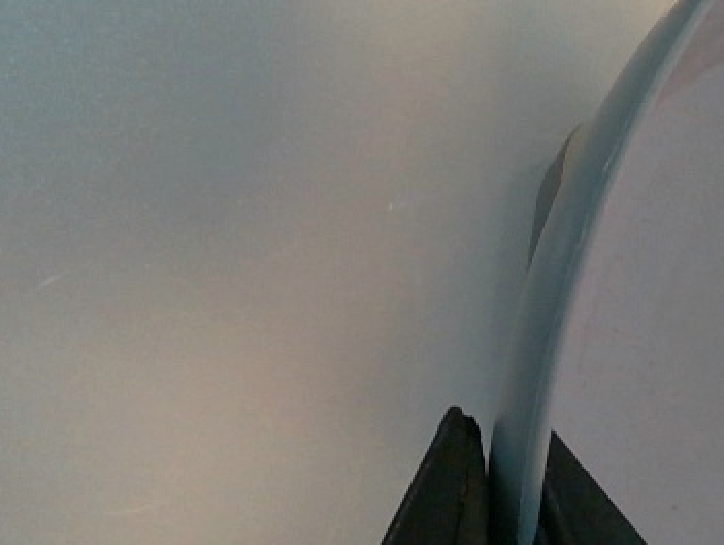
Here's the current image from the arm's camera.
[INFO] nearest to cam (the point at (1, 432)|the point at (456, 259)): The point at (1, 432)
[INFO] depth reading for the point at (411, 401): 43.3 cm
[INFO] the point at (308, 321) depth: 41.2 cm
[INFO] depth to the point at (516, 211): 48.2 cm
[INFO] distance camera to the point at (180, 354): 38.0 cm
